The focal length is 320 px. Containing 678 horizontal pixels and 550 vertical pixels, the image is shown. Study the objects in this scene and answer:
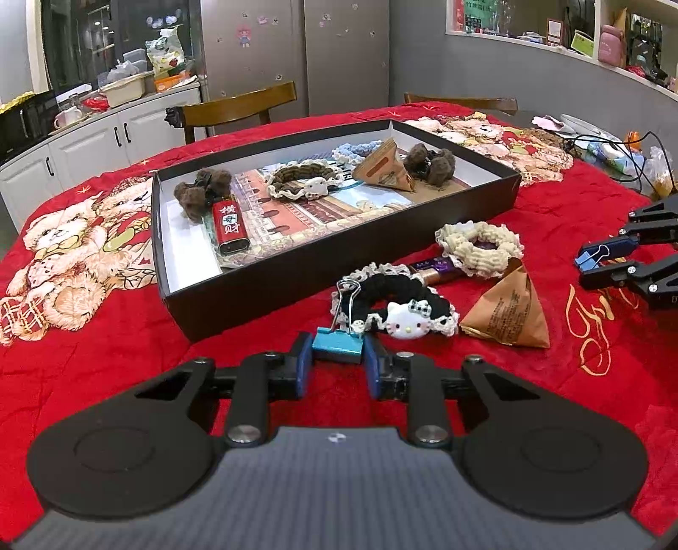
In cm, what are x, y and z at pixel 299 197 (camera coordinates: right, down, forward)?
(-3.6, -6.3, 28.7)

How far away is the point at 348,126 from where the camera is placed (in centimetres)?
38.7

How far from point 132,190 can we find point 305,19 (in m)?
1.225

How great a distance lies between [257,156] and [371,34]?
54.24 inches

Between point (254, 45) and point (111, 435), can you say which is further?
point (254, 45)

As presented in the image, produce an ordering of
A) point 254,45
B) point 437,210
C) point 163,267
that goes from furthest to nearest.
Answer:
point 254,45, point 437,210, point 163,267

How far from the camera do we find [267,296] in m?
0.186

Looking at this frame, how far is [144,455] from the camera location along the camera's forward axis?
0.046 metres

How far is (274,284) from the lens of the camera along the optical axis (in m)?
0.184

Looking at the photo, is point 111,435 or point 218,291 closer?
point 111,435

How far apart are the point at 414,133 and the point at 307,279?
0.288 m

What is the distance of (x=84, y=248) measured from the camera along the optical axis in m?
0.260

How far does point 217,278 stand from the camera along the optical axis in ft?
0.527

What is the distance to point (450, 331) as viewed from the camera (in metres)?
0.150

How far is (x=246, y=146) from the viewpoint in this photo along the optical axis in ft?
1.100

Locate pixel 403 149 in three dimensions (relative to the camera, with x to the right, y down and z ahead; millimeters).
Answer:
(87, -159, 405)

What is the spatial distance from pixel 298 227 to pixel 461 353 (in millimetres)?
161

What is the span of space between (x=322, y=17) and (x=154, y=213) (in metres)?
1.385

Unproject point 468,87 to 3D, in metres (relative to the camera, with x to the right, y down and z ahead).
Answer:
(0.563, -0.778, 1.137)

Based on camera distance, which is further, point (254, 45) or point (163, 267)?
point (254, 45)

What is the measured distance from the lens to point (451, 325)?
15.0cm

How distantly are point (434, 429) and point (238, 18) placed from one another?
4.747 ft

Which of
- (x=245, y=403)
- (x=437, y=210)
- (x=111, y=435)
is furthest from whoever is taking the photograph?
(x=437, y=210)
